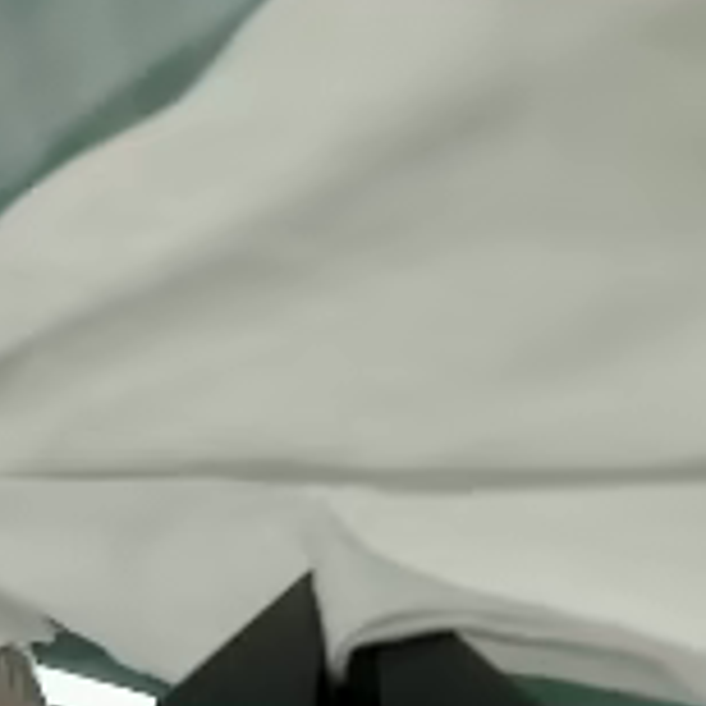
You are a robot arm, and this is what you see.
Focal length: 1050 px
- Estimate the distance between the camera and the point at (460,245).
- roughly 28.9 cm
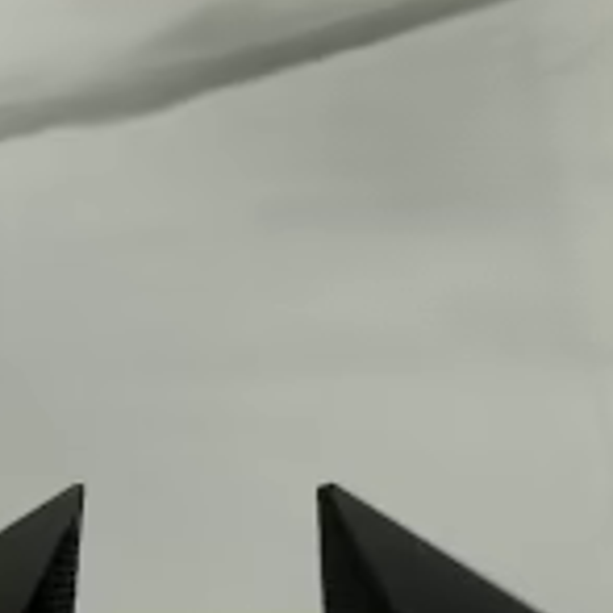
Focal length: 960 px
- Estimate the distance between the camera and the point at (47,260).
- roughly 30.7 cm
